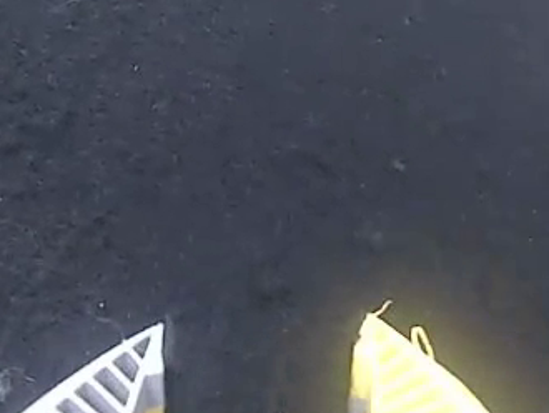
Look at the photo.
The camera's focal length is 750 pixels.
<question>I'd like the distance from the camera to the spot at pixel (87, 388). Use cm. Tell me briefly.</question>
<answer>Roughly 11.4 centimetres.</answer>
<question>Give me the depth of the spot at pixel (118, 402). Use cm. Tell me briefly.</question>
<answer>Somewhere near 11.2 centimetres.</answer>
<question>Quick one: depth of the spot at pixel (464, 298)? Use cm. Tell me briefly.</question>
<answer>It's 23.5 centimetres away.</answer>
